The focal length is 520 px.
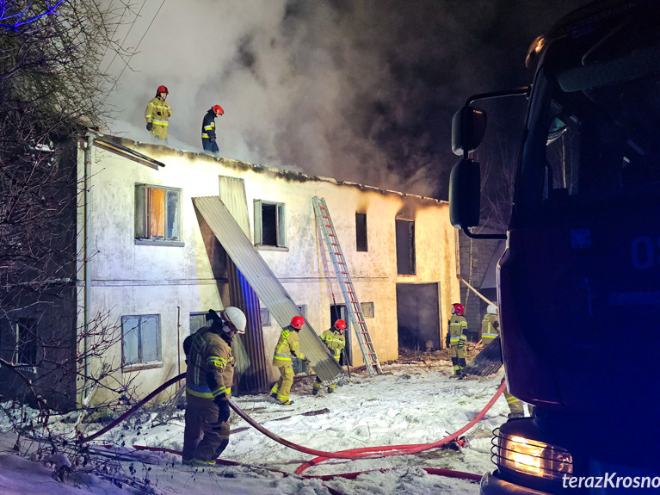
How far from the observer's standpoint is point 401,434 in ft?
26.3

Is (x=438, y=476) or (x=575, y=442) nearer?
(x=575, y=442)

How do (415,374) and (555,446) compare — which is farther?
(415,374)

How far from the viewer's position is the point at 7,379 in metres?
10.9

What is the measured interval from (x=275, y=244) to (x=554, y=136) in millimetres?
12210

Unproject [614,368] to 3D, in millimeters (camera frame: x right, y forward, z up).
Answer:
(1368, 2529, -583)

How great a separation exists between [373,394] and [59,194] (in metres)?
8.26

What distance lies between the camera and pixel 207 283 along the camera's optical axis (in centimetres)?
1293

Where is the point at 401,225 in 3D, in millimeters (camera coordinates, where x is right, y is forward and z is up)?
(3071, 22444, 926)

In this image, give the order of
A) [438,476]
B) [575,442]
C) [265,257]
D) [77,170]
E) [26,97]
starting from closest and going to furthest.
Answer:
[575,442], [438,476], [26,97], [77,170], [265,257]

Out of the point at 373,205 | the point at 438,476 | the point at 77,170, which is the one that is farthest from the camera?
the point at 373,205

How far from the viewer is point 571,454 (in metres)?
2.51

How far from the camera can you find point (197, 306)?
41.5 feet

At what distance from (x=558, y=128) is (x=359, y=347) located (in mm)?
13993

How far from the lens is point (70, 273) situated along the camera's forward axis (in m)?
10.5

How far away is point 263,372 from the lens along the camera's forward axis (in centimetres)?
1293

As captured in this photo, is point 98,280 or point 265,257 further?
point 265,257

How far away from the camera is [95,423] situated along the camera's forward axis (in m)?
9.13

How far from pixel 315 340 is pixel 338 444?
5.55 meters

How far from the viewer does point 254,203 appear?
1423cm

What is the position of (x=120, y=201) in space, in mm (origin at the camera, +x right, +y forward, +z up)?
(-4701, 11542, 1043)

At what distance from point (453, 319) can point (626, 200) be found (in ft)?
36.0

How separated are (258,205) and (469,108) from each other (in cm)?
1123
